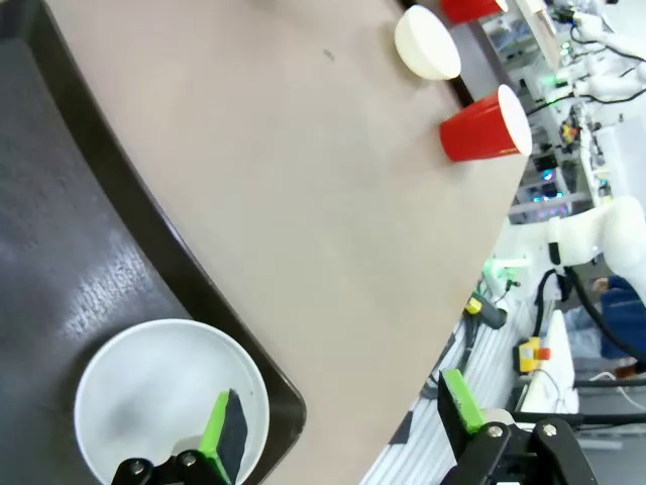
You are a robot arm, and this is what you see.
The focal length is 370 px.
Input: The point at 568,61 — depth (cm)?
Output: 173.3
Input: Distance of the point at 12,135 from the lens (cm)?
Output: 16.9
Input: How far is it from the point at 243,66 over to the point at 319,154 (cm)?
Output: 10.7
